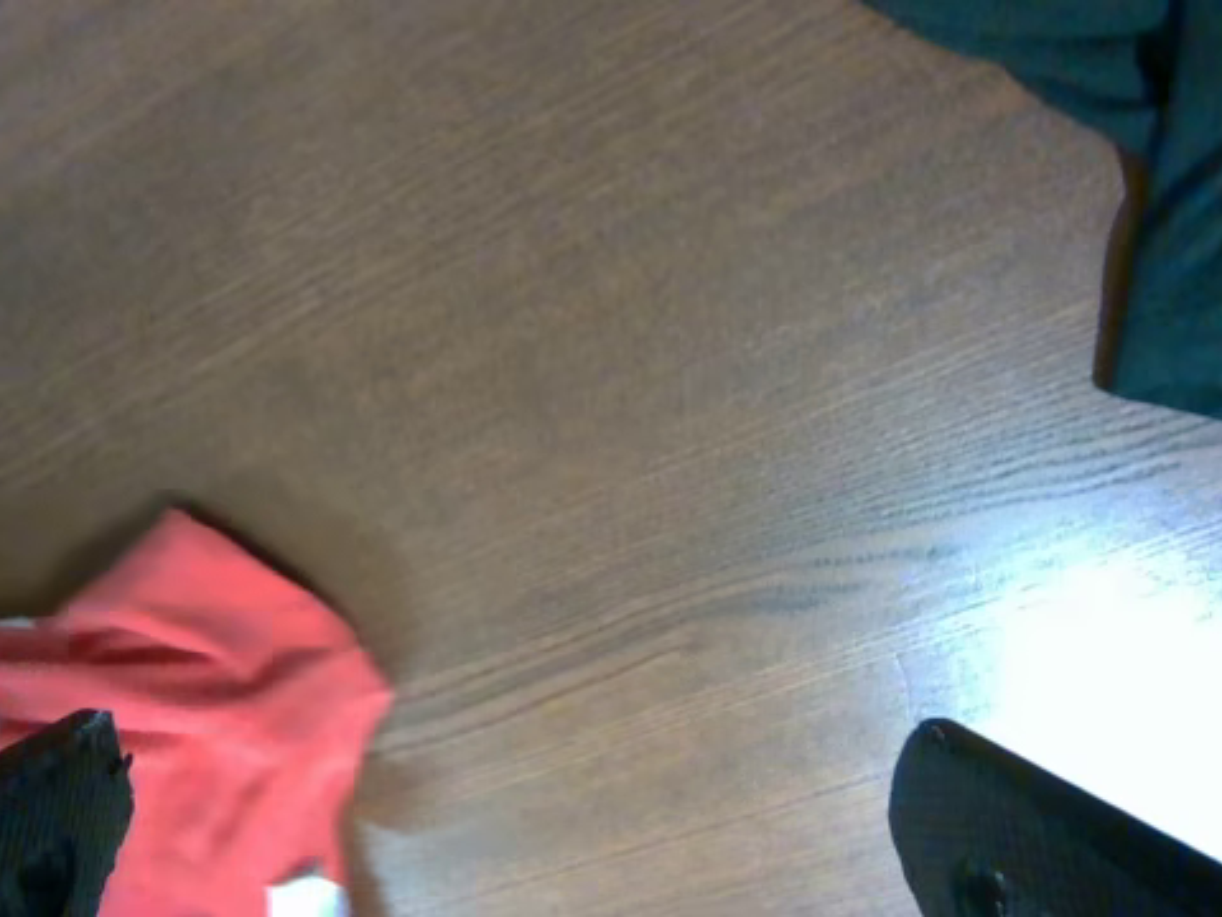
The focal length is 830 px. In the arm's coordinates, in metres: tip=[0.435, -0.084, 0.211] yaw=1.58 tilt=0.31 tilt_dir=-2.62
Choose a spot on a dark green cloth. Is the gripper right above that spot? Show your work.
Dark green cloth: pixel (1192, 77)
Going straight down, the gripper lands at: (603, 457)
Error right in the picture ≈ 0.172 m
Error up in the picture ≈ 0.122 m
Picture right, in the arm's axes = (cos(yaw), sin(yaw)) = (cos(1.58), sin(1.58)) = (-0.009, 1.000)
Picture up, in the arm's axes = (-sin(yaw), cos(yaw)) = (-1.000, -0.009)
Move = error right × picture right + error up × picture up = 0.172 × (-0.009, 1.000) + 0.122 × (-1.000, -0.009) = (-0.124, 0.171) m
Target = tip + move = (0.435, -0.084) + (-0.124, 0.171) = (0.311, 0.087) m
Distance to move = √((-0.124)² + 0.171²) = 0.211 m
Lined up (within 0.02 m)? 0.211 ≥ 0.02, so no
